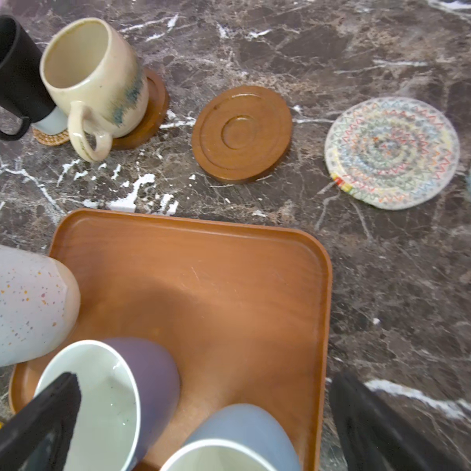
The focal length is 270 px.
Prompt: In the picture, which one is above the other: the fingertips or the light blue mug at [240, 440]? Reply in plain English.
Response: In the picture, the fingertips are above the light blue mug at [240, 440].

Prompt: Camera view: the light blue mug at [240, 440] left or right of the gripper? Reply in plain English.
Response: Horizontally, the light blue mug at [240, 440] is offset from the gripper to the right.

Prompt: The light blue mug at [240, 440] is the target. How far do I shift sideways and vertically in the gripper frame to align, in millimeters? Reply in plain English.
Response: To line the gripper up with the light blue mug at [240, 440] in its own frame, it should move 20 millimeters to the right and 60 millimeters down.

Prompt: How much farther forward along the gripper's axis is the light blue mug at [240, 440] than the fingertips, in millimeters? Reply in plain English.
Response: To be level with the light blue mug at [240, 440], the gripper must still advance 14 millimeters.

